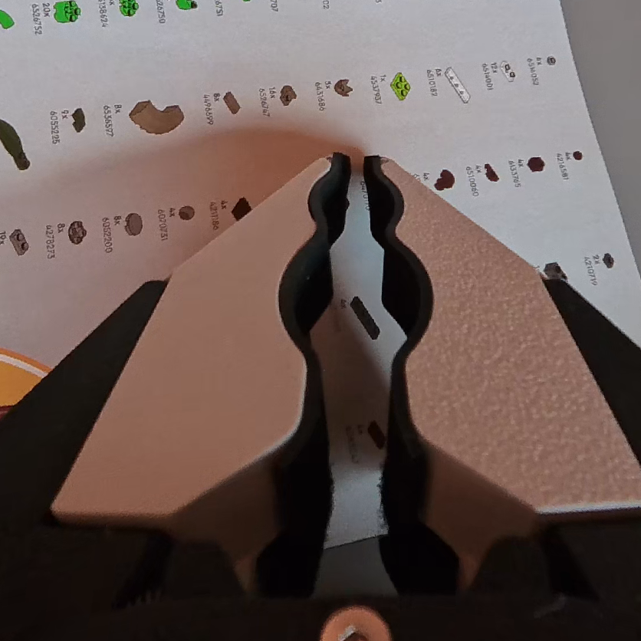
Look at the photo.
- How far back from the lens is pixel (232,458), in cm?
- Close to 7 centimeters.
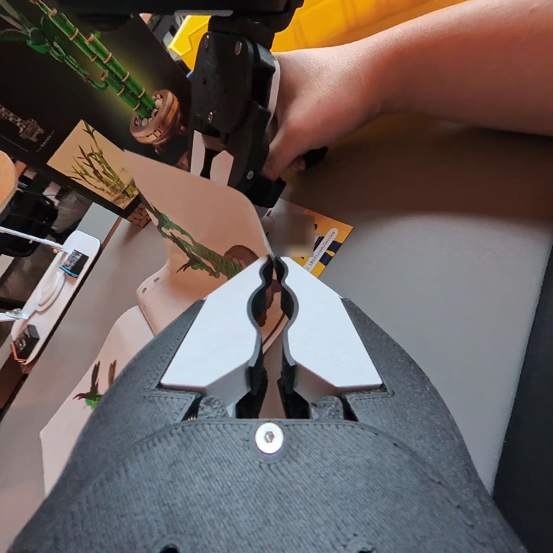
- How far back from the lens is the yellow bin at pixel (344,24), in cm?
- Close to 19 centimeters.
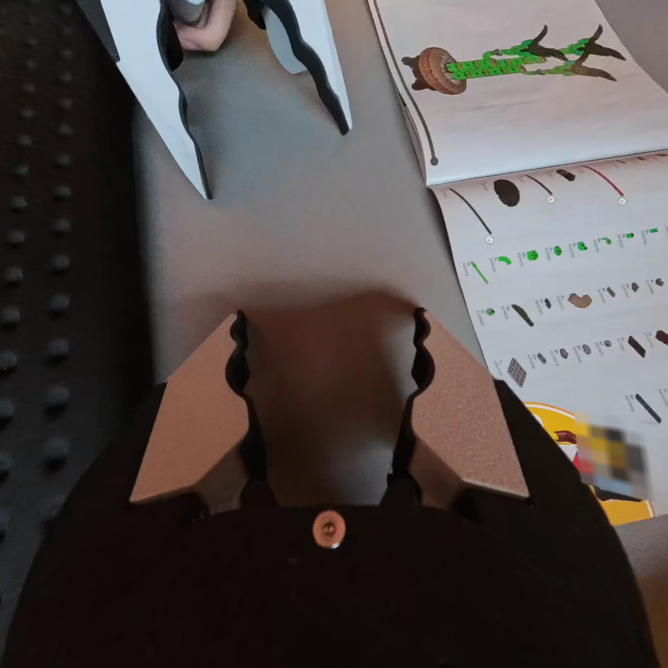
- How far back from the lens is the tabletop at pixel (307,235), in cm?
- Close to 17 centimeters.
